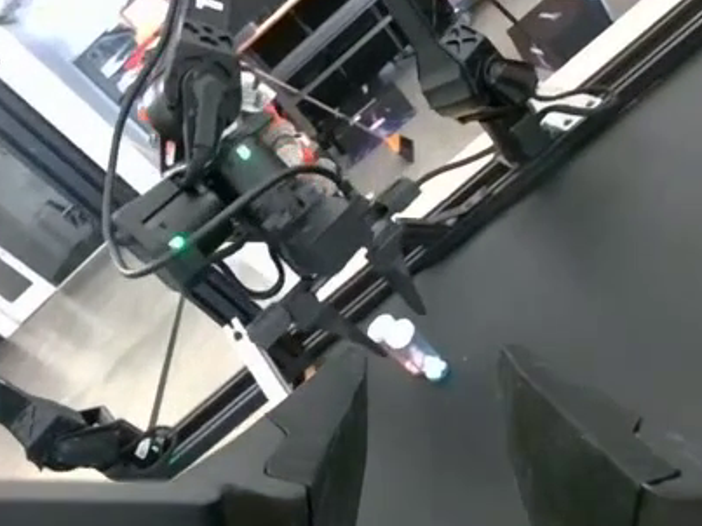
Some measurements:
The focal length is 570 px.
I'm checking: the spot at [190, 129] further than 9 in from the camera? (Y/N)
Y.
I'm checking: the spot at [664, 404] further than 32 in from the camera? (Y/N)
N.
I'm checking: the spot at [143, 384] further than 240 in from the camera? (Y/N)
N.
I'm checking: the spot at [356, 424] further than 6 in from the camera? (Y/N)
N.
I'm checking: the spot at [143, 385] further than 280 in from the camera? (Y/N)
N.
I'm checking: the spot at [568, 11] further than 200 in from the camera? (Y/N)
N.
